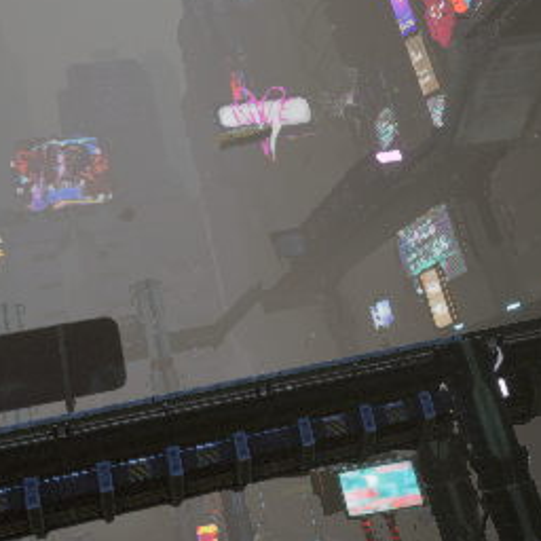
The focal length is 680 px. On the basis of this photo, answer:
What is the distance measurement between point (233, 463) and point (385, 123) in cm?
5189

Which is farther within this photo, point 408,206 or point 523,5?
point 408,206

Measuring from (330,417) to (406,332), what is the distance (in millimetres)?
65865

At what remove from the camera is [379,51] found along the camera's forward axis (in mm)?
65268

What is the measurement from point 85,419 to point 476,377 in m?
8.50

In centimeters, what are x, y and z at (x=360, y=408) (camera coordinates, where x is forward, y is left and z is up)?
(1436, -171, -272)

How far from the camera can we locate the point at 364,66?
228ft

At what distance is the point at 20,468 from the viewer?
40.8ft

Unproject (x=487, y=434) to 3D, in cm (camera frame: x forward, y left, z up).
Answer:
(1501, -436, -328)

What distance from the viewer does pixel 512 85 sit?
36861 millimetres

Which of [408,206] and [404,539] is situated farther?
[404,539]

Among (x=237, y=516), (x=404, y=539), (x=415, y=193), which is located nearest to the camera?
(x=237, y=516)

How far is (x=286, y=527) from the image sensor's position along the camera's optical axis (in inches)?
3135

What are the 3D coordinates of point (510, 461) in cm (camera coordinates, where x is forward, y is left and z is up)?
(1497, -478, -381)

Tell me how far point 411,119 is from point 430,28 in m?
11.9

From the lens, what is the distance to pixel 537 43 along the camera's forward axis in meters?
35.5

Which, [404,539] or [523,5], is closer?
[523,5]

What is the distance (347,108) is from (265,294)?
70.5ft

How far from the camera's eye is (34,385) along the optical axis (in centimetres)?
1818

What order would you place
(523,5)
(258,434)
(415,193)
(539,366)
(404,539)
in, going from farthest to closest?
(404,539) > (415,193) > (523,5) > (539,366) > (258,434)

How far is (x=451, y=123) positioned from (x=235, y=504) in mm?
25629

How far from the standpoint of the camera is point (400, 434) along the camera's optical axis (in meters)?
14.8

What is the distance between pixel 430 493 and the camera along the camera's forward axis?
1721 centimetres
